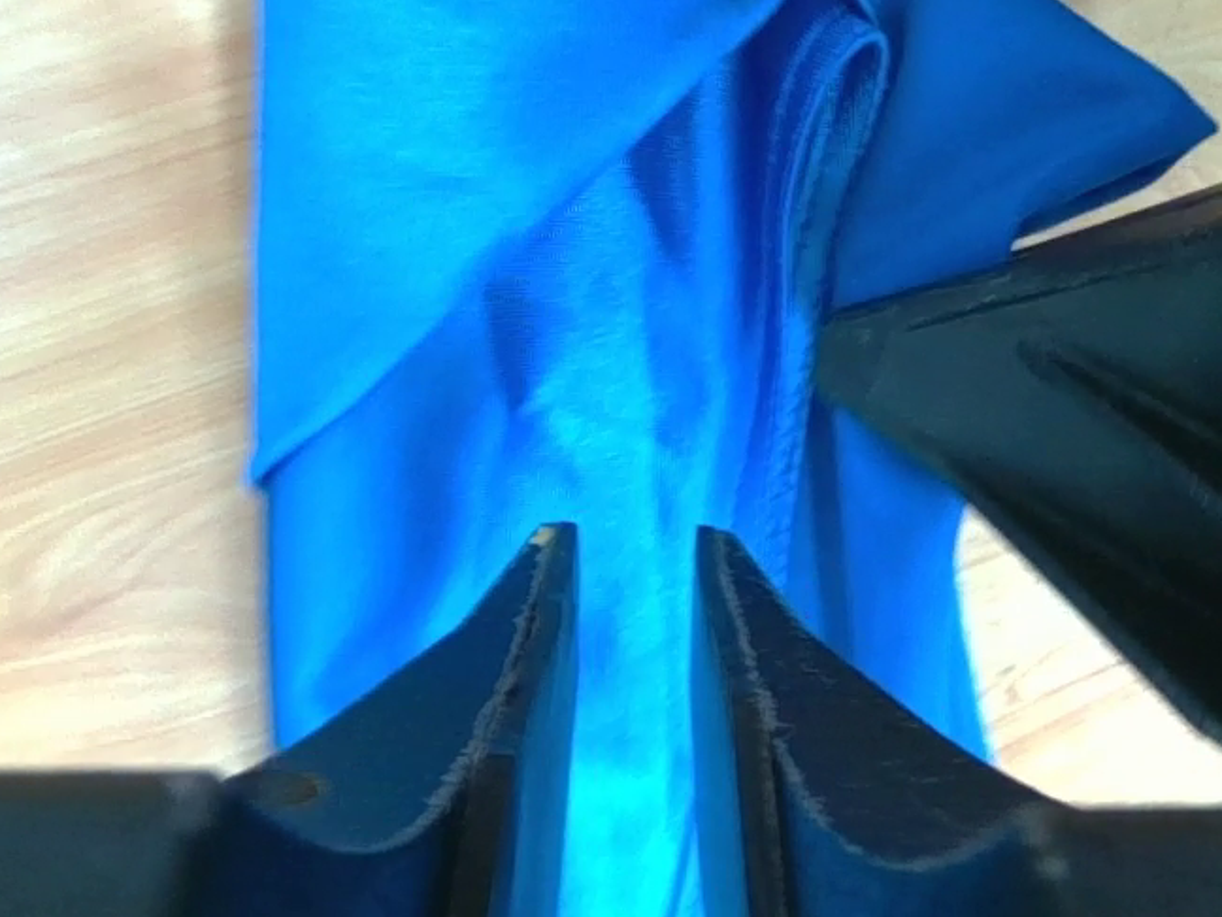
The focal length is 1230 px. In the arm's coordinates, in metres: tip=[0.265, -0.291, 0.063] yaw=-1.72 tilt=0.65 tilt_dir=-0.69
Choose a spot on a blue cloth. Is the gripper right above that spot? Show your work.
Blue cloth: at (662, 116)
Spot straight below the gripper: (523, 429)
Gap right in the image ≈ 0.020 m
Gap up in the image ≈ 0.049 m
Image right, in the arm's axes = (cos(yaw), sin(yaw)) = (cos(-1.72), sin(-1.72)) = (-0.149, -0.989)
Image up, in the arm's axes = (-sin(yaw), cos(yaw)) = (0.989, -0.149)
Move = gap right × image right + gap up × image up = 0.020 × (-0.149, -0.989) + 0.049 × (0.989, -0.149) = (0.045, -0.027) m
New position = tip + move = (0.265, -0.291) + (0.045, -0.027) = (0.310, -0.318) m
Distance to move = √(0.045² + (-0.027)²) = 0.052 m
Lined up (within 0.02 m)? 0.052 ≥ 0.02, so no
